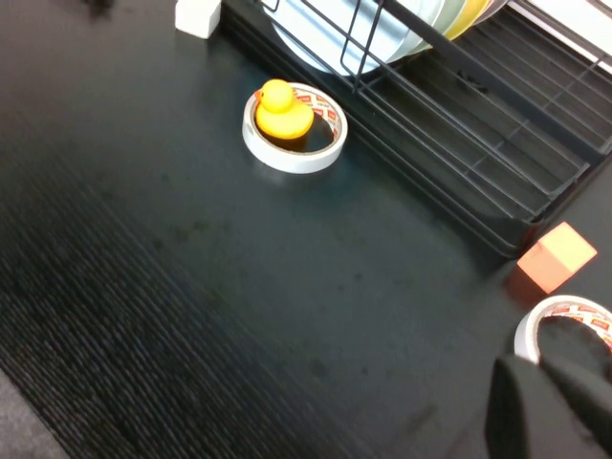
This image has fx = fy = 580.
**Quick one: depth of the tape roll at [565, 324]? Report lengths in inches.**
About 18.7 inches.

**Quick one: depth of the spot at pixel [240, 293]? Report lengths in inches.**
About 17.0 inches.

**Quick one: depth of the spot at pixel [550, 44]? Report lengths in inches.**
About 26.1 inches.

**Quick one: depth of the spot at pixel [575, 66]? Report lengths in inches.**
About 25.6 inches.

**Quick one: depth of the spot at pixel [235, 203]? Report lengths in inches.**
About 18.7 inches.

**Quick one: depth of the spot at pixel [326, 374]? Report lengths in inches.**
About 16.2 inches.

